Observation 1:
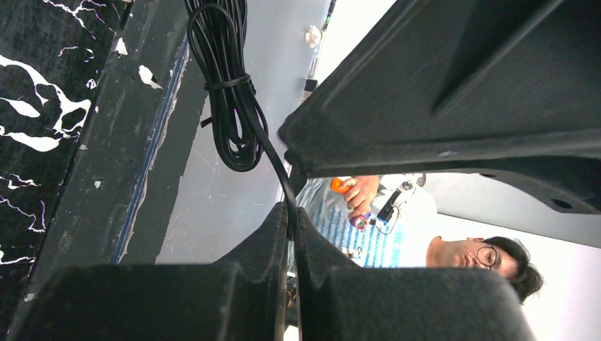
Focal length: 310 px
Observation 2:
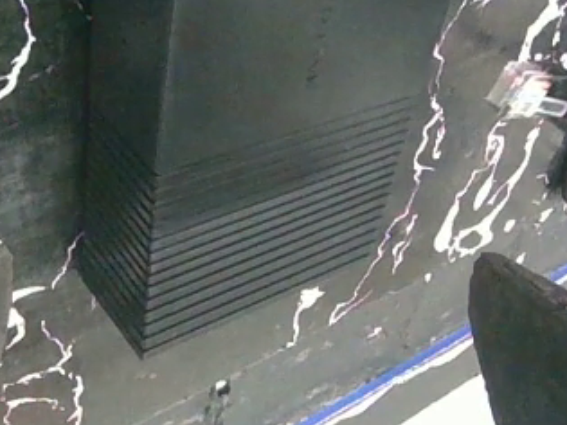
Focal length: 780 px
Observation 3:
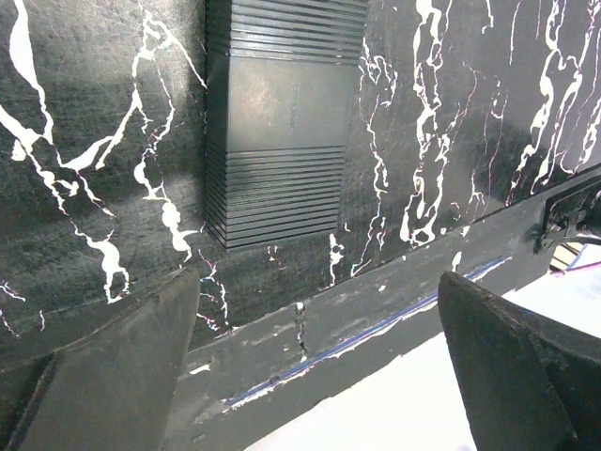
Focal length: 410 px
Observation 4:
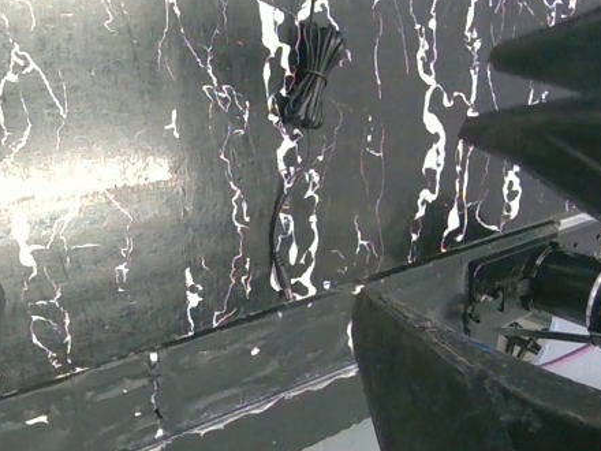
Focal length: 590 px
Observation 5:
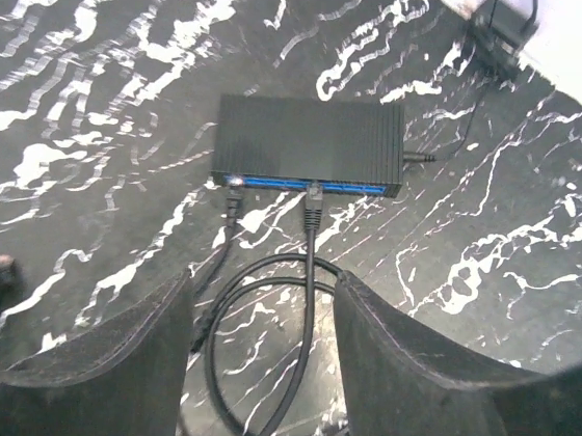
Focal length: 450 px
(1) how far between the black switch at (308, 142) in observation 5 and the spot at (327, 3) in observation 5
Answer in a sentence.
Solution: The spot at (327, 3) in observation 5 lies at a distance from the black switch at (308, 142) in observation 5 of about 0.146 m.
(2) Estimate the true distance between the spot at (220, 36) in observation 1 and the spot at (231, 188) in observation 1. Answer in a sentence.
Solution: The distance from the spot at (220, 36) in observation 1 to the spot at (231, 188) in observation 1 is 0.347 m.
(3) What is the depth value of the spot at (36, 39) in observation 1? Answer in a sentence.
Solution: The distance from the camera to the spot at (36, 39) in observation 1 is 0.158 m.
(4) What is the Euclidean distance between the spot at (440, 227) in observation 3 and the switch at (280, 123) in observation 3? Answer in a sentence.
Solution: The distance from the spot at (440, 227) in observation 3 to the switch at (280, 123) in observation 3 is 0.195 m.
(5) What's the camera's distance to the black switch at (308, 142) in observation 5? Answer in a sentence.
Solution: The range from the camera to the black switch at (308, 142) in observation 5 is 0.340 m.
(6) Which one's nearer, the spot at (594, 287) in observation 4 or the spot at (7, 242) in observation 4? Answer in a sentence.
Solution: Of the two, the spot at (594, 287) in observation 4 and the spot at (7, 242) in observation 4, the one nearest the camera is the spot at (7, 242) in observation 4.
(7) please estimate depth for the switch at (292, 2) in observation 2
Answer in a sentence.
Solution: The switch at (292, 2) in observation 2 sits 0.125 m from the camera.
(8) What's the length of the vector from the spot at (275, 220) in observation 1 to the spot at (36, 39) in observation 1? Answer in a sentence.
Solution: Measured in 3D, the distance from the spot at (275, 220) in observation 1 to the spot at (36, 39) in observation 1 is 0.160 m.
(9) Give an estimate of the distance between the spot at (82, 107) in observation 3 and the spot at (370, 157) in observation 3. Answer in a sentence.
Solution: Between the spot at (82, 107) in observation 3 and the spot at (370, 157) in observation 3, the distance is 0.159 m.
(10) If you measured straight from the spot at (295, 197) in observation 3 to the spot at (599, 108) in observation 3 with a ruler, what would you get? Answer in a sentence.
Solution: Taking depth into account, the spot at (295, 197) in observation 3 and the spot at (599, 108) in observation 3 are 0.361 m apart.
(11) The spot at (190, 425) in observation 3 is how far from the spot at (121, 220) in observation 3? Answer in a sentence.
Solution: distance from the spot at (121, 220) in observation 3 to the spot at (190, 425) in observation 3 is roughly 0.161 m
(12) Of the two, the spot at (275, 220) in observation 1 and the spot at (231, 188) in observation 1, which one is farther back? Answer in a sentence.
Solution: Between the spot at (231, 188) in observation 1 and the spot at (275, 220) in observation 1, the one that lies farther from the camera is the spot at (231, 188) in observation 1.
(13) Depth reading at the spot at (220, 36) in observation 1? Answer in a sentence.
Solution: The spot at (220, 36) in observation 1 sits 0.105 m from the camera.
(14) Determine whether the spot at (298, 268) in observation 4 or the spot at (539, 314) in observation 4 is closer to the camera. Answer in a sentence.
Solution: Looking at the spot at (298, 268) in observation 4 and the spot at (539, 314) in observation 4, what sits nearer the lens is the spot at (298, 268) in observation 4.
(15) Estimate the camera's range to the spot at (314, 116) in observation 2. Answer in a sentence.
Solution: The camera sees the spot at (314, 116) in observation 2 at a depth of 0.148 m.
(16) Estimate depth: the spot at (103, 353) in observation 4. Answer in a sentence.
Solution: The spot at (103, 353) in observation 4 lies at roughly 0.327 m from the camera.
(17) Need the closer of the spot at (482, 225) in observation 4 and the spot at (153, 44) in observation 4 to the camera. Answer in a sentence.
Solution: Comparing the spot at (482, 225) in observation 4 and the spot at (153, 44) in observation 4, the smaller distance from the camera belongs to the spot at (153, 44) in observation 4.
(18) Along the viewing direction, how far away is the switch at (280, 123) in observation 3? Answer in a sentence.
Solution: The image puts the switch at (280, 123) in observation 3 at a depth of 0.184 m.
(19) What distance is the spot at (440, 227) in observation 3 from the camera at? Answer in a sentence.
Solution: The spot at (440, 227) in observation 3 is at a depth of 0.328 m.
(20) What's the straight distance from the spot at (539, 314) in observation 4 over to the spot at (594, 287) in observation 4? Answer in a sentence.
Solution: Measured point to point, the spot at (539, 314) in observation 4 and the spot at (594, 287) in observation 4 are 0.068 m apart.
